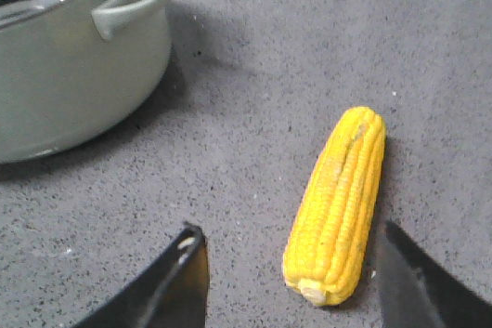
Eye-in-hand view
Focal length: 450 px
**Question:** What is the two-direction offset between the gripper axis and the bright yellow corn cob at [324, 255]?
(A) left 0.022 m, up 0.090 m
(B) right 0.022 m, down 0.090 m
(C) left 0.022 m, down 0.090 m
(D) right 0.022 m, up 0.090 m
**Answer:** B

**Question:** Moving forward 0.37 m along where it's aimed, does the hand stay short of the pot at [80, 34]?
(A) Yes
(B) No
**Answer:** B

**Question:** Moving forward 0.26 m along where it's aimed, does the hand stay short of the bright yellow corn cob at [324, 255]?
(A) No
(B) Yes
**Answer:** A

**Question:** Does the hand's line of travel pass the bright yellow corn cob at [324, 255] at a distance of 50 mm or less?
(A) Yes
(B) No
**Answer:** B

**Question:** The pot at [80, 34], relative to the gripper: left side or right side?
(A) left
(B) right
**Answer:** A

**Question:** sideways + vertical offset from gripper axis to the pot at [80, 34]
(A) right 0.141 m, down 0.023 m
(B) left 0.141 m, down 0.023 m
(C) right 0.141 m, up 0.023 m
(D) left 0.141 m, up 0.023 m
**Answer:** D

